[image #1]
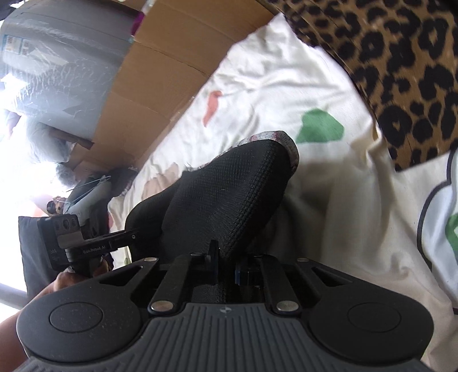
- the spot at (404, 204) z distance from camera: 11.0 cm
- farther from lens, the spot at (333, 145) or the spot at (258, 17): the spot at (258, 17)
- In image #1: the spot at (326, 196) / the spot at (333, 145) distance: 4.8 cm
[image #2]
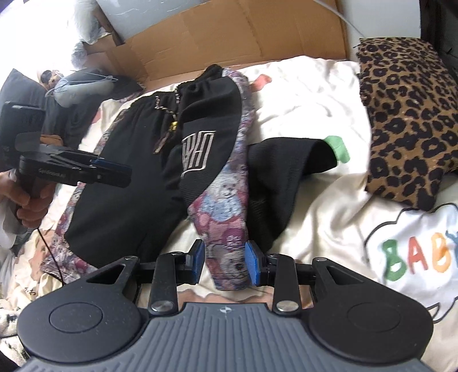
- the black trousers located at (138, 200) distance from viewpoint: 32.7 cm
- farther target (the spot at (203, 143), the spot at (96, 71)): the spot at (96, 71)
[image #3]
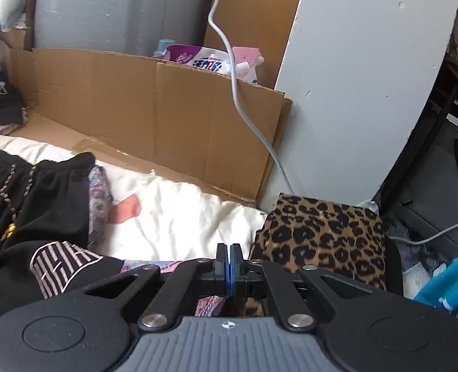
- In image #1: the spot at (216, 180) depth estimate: 14.7 cm
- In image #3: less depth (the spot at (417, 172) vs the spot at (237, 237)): the spot at (237, 237)
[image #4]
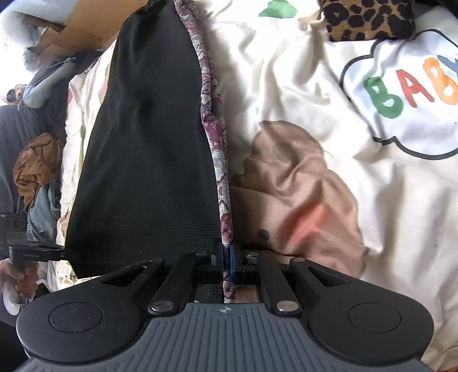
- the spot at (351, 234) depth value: 12.9 cm
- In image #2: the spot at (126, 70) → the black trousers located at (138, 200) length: 75.5 cm
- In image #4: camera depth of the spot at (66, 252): 28.1 cm
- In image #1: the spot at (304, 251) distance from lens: 16.3 cm
